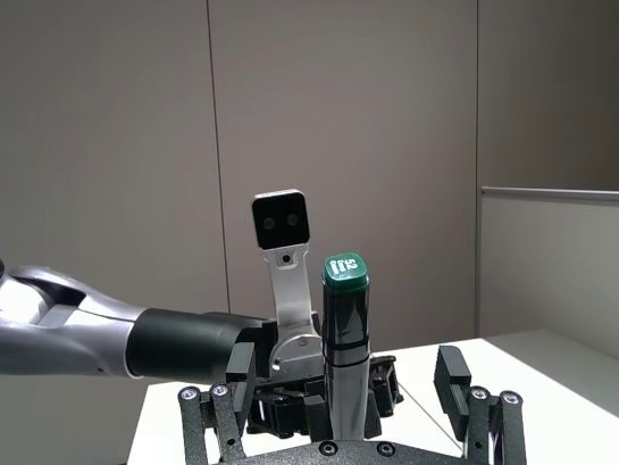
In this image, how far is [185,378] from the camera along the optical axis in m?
0.442

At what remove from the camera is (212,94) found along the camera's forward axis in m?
1.562

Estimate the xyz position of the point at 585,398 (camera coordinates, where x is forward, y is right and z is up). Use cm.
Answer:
(81.0, 51.6, -31.1)

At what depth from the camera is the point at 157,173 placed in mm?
1555

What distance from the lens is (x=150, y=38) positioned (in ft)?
4.880

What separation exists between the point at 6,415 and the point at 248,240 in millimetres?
979

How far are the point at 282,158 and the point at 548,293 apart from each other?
98.1cm

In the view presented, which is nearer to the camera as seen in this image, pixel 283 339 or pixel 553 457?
pixel 283 339

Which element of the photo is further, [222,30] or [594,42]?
[594,42]

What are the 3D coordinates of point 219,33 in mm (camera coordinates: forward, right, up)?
(1536, -307, 681)

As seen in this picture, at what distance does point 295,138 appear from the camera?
1.650 meters

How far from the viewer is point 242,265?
5.457 feet

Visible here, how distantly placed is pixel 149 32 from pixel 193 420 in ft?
5.266

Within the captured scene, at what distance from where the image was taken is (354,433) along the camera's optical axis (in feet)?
0.581

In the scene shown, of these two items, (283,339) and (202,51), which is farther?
(202,51)

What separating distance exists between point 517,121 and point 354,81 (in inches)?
29.26

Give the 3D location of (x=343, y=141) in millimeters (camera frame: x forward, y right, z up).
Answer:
(1695, 130, 344)

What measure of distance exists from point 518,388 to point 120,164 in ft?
4.441

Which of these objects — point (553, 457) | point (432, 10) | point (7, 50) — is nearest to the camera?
point (553, 457)

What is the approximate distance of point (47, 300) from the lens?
472 mm

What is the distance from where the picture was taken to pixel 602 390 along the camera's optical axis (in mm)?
833

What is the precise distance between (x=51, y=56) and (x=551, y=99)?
191.8 centimetres

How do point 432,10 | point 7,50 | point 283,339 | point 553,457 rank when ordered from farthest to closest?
point 432,10 → point 7,50 → point 553,457 → point 283,339
